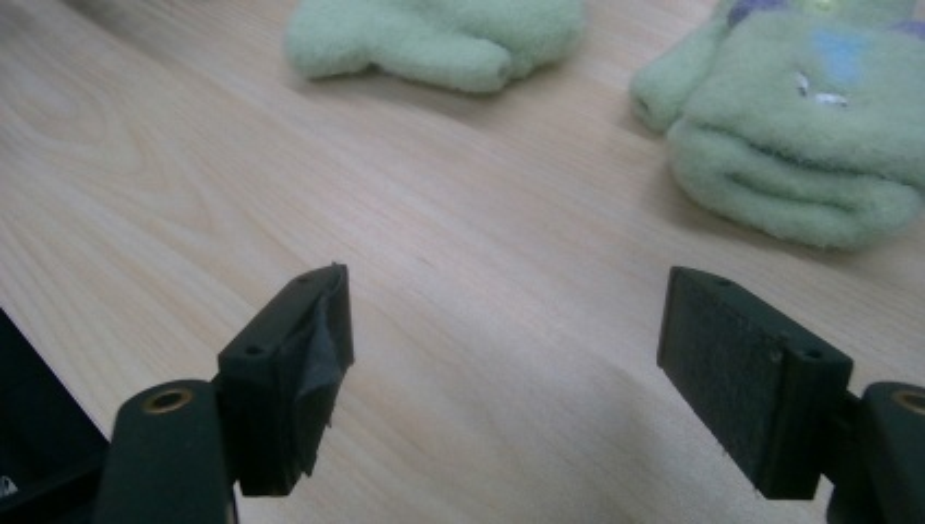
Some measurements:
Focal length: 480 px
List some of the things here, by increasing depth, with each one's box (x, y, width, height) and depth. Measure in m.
- green fuzzy glove: [630, 0, 295, 249], 0.135 m
- green fuzzy glove: [286, 0, 296, 94], 0.187 m

